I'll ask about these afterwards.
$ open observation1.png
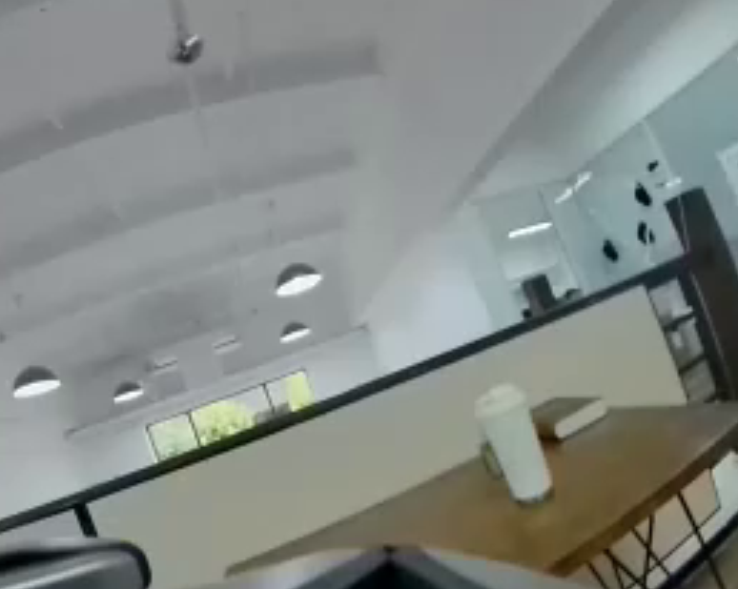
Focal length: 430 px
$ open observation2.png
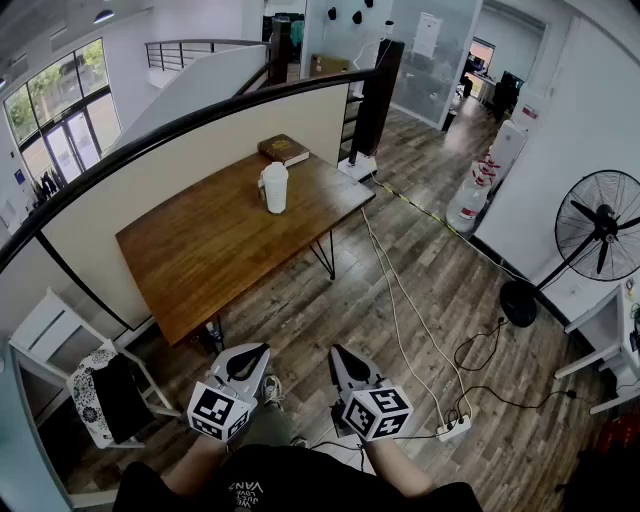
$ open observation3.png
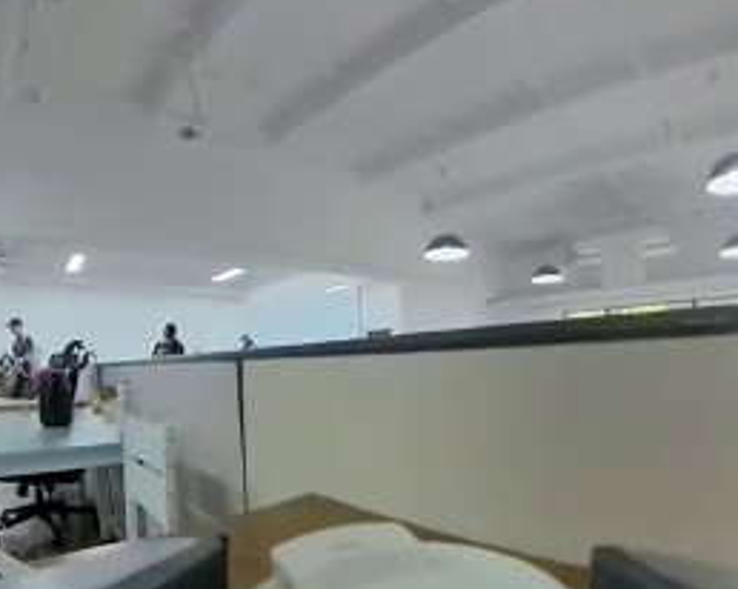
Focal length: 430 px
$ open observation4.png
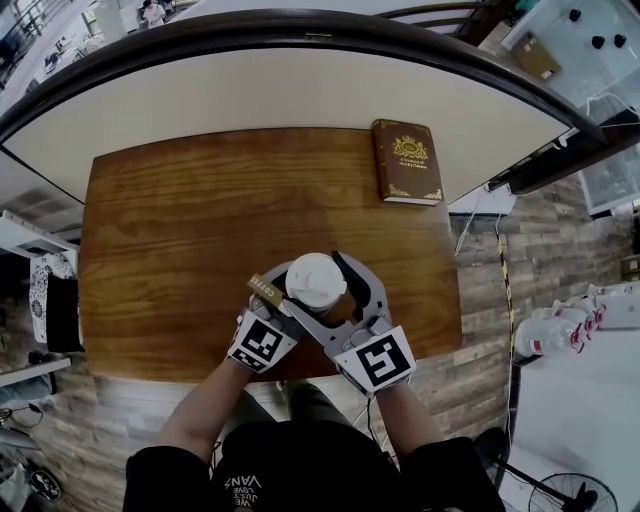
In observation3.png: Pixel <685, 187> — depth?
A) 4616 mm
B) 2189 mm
A) 4616 mm
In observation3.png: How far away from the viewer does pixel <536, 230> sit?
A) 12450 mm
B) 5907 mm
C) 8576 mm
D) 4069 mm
B) 5907 mm
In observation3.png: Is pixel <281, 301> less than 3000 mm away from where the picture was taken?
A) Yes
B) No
B) No
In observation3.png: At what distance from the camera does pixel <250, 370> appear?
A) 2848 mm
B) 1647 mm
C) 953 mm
C) 953 mm
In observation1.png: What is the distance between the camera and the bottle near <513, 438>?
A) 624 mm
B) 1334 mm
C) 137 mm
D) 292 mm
A) 624 mm
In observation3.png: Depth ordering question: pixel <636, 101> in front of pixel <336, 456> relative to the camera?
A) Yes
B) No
B) No
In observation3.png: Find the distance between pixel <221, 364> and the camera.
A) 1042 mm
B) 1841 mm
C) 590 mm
A) 1042 mm
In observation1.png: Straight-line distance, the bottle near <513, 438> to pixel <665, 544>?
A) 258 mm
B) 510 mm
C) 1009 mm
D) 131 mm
C) 1009 mm
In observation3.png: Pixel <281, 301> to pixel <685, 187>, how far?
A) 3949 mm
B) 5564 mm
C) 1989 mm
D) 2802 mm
B) 5564 mm
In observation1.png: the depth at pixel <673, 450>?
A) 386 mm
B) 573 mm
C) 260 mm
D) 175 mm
B) 573 mm
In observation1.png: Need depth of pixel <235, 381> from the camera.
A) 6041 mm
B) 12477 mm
A) 6041 mm
